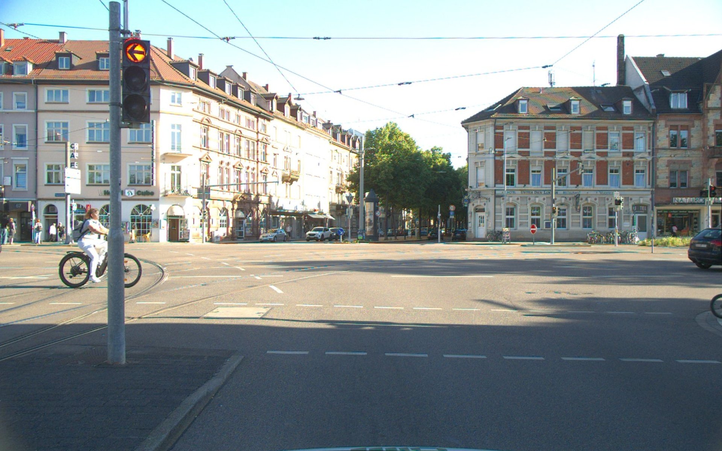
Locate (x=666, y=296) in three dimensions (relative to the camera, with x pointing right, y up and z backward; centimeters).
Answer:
(640, -152, -1300)

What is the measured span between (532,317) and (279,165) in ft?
233

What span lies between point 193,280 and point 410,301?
242 inches

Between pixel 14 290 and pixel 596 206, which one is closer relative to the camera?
pixel 14 290

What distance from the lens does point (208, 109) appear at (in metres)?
62.3

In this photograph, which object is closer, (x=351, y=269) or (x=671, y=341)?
(x=671, y=341)

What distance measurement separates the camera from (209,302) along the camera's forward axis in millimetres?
10908

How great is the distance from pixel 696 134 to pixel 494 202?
20477mm

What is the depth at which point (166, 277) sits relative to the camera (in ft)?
52.3

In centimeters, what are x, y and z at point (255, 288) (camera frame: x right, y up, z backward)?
(-244, -139, -1336)

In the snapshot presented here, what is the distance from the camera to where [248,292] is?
12.3 metres

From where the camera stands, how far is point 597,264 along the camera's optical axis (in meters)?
21.8

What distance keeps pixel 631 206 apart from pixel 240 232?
41648 mm

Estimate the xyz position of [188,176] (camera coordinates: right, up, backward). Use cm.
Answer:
(-1722, 415, -5857)

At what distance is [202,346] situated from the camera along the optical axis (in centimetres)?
717

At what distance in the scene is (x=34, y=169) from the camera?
2244 inches

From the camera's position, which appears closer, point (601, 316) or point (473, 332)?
point (473, 332)

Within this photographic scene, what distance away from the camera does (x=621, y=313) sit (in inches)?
417

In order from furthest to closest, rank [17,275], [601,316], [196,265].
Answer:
1. [196,265]
2. [17,275]
3. [601,316]

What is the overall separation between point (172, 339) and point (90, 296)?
203 inches

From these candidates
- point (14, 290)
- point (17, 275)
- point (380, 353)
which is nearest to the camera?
point (380, 353)

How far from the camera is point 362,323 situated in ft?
29.5

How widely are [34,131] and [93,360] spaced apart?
5886cm
